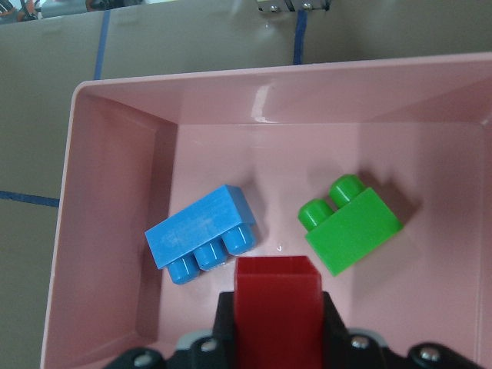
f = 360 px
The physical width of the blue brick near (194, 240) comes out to 5.8 centimeters.
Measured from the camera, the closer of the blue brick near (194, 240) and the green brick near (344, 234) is the green brick.
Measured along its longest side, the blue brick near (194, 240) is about 9.9 centimeters.
